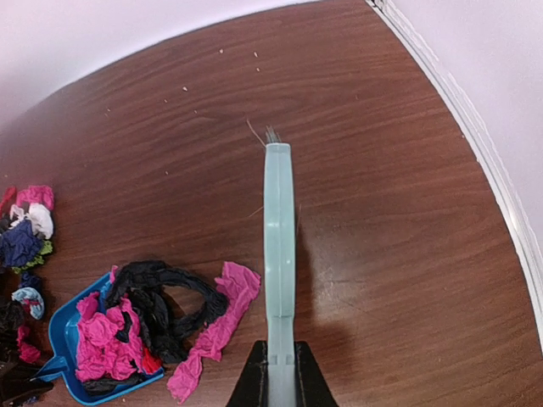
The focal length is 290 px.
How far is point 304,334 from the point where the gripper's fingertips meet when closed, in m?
0.157

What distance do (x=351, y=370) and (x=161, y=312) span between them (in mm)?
184

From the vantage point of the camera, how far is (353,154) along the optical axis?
29.5 centimetres

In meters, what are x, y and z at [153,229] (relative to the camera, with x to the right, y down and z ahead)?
(-0.133, 0.030, 0.294)

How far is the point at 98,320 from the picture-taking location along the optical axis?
236 millimetres

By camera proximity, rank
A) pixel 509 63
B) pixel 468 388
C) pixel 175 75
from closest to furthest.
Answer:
pixel 468 388 → pixel 509 63 → pixel 175 75

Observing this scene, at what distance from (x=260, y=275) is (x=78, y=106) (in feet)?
1.451

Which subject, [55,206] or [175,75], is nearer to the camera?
[55,206]

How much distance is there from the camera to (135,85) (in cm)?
40.1

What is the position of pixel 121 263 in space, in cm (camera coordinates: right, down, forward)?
(-17.1, 6.9, 28.5)

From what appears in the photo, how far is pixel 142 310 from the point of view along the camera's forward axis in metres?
0.242

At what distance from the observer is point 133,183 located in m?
0.323

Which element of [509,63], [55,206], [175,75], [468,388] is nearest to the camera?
[468,388]

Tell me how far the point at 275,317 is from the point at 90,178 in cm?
36.4

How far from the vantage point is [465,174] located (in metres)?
0.268

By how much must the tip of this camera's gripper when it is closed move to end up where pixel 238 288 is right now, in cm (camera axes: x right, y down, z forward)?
(-3.5, 2.6, 16.3)

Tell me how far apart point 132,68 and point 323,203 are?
40.4 centimetres

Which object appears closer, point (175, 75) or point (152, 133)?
point (152, 133)

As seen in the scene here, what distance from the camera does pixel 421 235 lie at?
25.2 cm

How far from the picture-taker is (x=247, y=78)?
363mm

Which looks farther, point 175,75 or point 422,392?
point 175,75

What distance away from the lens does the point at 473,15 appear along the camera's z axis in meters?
0.249

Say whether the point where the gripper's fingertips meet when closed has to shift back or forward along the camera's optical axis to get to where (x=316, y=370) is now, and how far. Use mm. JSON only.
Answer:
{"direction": "back", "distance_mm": 20}

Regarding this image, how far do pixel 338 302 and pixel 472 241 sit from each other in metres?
0.149

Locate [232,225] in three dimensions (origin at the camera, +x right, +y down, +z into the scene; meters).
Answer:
(-0.043, 0.024, 0.283)

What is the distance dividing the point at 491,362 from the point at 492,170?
0.210m

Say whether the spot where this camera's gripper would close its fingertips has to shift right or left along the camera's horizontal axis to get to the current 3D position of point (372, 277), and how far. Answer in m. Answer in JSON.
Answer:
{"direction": "right", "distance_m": 0.086}
